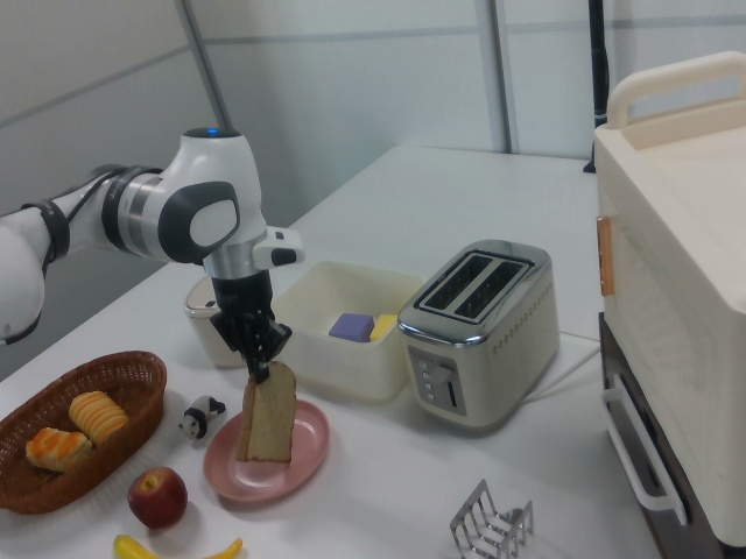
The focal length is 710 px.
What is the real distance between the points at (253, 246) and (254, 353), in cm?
17.1
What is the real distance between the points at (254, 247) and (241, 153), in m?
0.118
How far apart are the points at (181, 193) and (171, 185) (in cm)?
1.6
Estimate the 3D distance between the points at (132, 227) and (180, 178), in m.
0.076
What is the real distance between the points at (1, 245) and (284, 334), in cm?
40.3
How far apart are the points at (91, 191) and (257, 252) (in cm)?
20.3
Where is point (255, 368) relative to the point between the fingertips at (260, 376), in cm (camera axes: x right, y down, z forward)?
-0.3, -1.5, -2.2
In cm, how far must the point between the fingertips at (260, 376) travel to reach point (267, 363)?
3.2
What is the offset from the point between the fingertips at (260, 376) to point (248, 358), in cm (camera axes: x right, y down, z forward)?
-1.3, -2.9, -1.9
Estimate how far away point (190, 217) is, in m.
0.770
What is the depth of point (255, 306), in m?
0.923
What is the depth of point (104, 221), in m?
0.806
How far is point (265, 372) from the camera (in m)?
0.993
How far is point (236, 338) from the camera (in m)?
0.975
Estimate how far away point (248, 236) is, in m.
0.874
